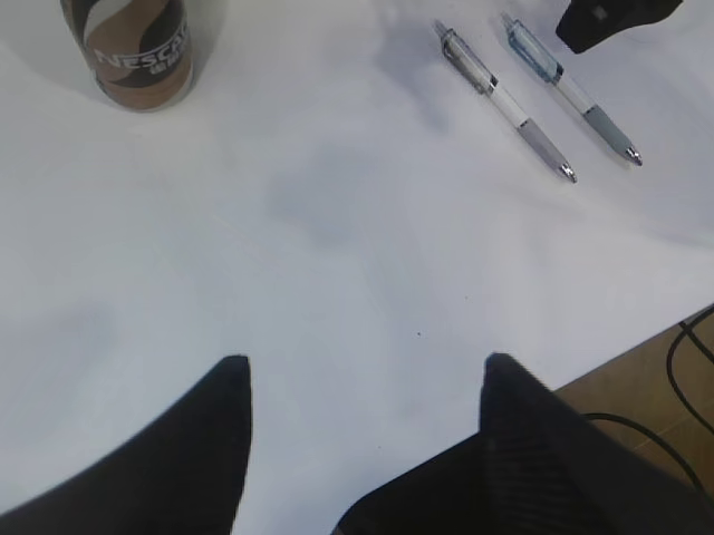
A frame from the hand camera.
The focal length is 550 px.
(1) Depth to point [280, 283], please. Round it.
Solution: ~13 inches
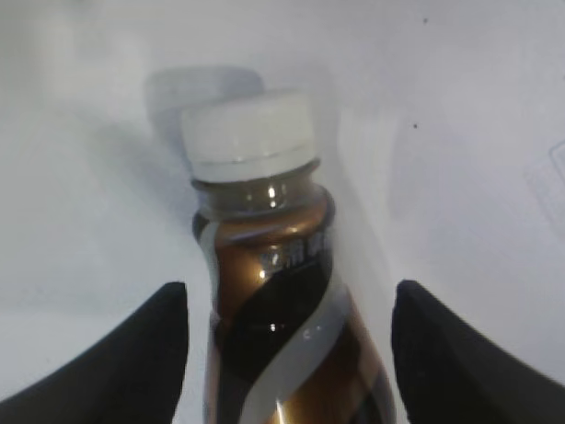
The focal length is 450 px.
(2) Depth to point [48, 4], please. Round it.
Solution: ~5 inches
